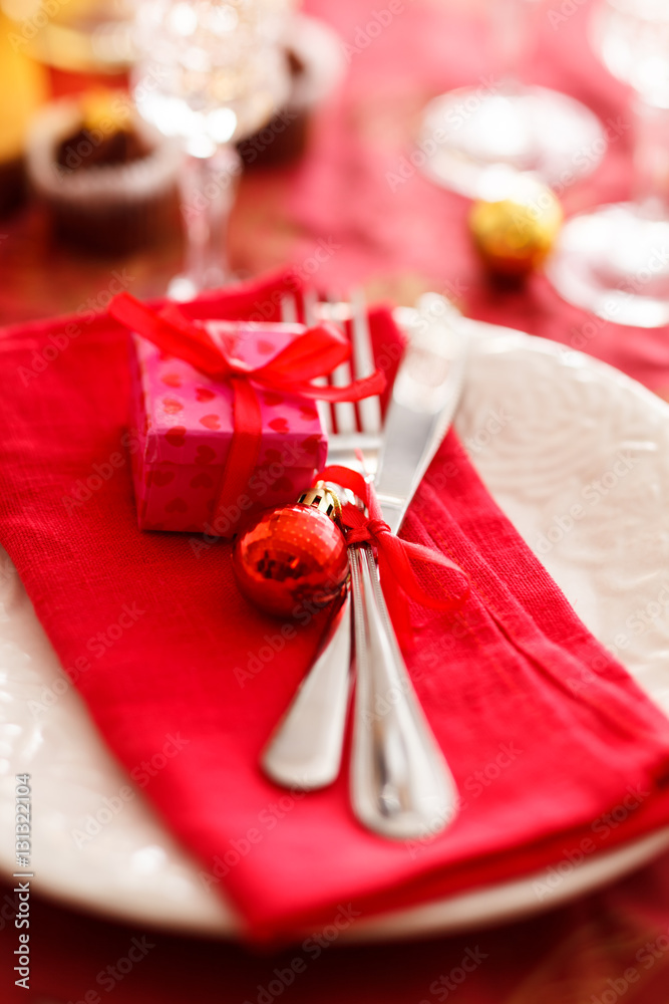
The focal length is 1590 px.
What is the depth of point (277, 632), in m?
0.402
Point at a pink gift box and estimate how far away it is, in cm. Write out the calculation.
Pixel: (207, 434)
Endpoints: (154, 528), (287, 325)
Size in pixels = sqrt((287 - 154)^2 + (528 - 325)^2) = 243 px
Real size ≈ 6.5 cm
Distance from the camera = focal length * real size / size in pixels = 1590 * 6.5 / 243 = 42.5 cm
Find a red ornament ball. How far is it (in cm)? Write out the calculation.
Pixel: (290, 559)
Endpoints: (237, 580), (344, 539)
Size in pixels = sqrt((344 - 237)^2 + (580 - 539)^2) = 115 px
Real size ≈ 2.9 cm
Distance from the camera = focal length * real size / size in pixels = 1590 * 2.9 / 115 = 40.1 cm
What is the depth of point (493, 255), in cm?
59.4
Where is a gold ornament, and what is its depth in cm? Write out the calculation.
Pixel: (517, 228)
Endpoints: (486, 265), (549, 188)
Size in pixels = sqrt((549 - 486)^2 + (265 - 188)^2) = 99 px
Real size ≈ 3.7 cm
Distance from the camera = focal length * real size / size in pixels = 1590 * 3.7 / 99 = 59.4 cm
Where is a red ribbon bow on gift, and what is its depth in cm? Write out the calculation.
Pixel: (244, 375)
Endpoints: (109, 311), (380, 392)
Size in pixels = sqrt((380 - 109)^2 + (392 - 311)^2) = 283 px
Real size ≈ 7.8 cm
Distance from the camera = focal length * real size / size in pixels = 1590 * 7.8 / 283 = 43.8 cm
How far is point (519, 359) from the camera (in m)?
0.491
